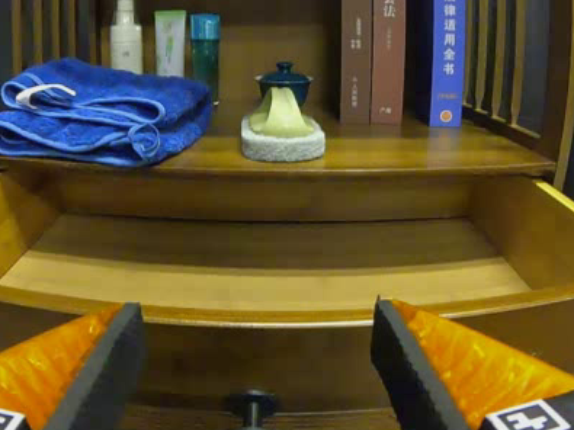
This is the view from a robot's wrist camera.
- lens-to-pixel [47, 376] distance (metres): 0.099
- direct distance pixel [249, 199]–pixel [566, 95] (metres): 0.351
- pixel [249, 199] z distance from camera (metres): 0.533
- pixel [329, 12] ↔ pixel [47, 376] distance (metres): 0.674
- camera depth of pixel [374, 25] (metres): 0.499
